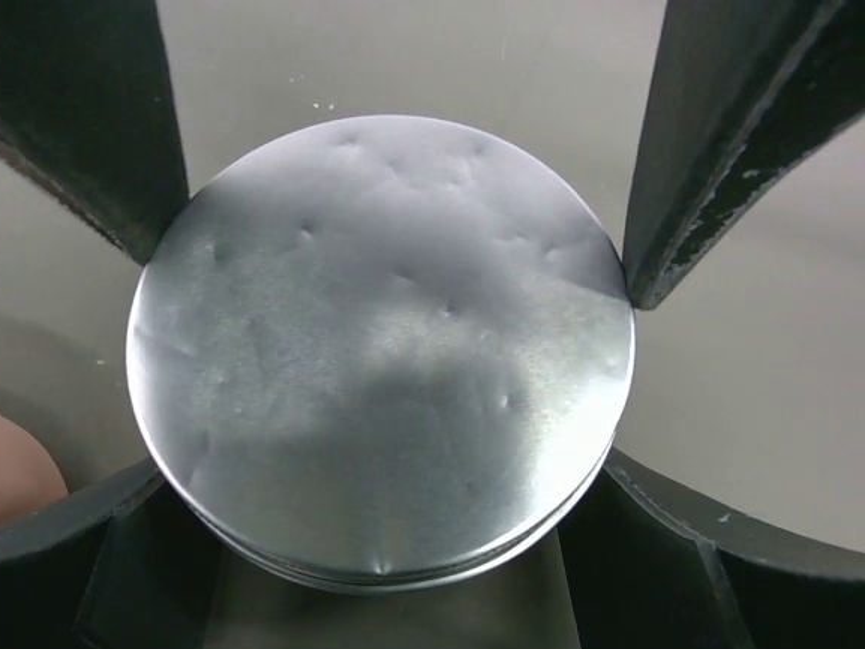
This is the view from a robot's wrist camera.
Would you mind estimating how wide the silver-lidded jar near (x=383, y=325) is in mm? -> 80
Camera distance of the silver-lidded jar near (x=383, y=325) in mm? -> 91
